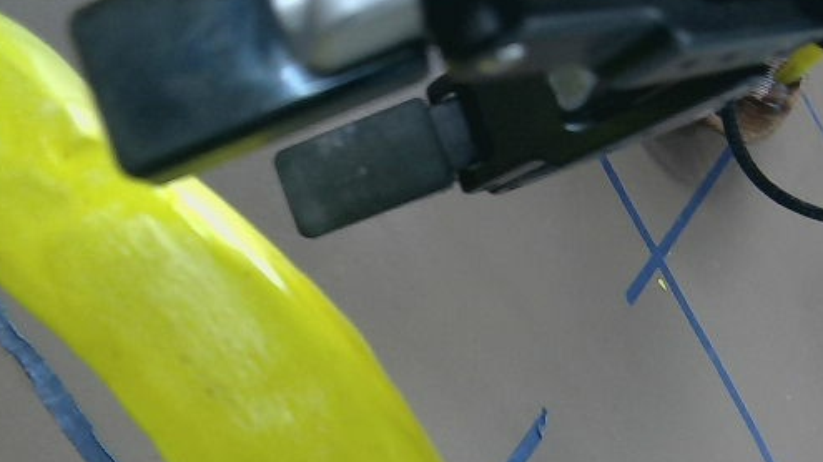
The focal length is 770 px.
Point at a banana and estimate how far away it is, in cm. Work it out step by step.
Position in the image: (233, 369)
Endpoints: (110, 386), (277, 249)
Size in pixels = √((277 - 110)² + (386 - 249)²) = 216 px
Real size ≈ 3.6 cm
Distance from the camera = focal length · real size / size in pixels = 770 · 3.6 / 216 = 12.8 cm
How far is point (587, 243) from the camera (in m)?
0.501
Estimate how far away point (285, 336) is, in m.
0.127
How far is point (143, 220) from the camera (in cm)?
12.7
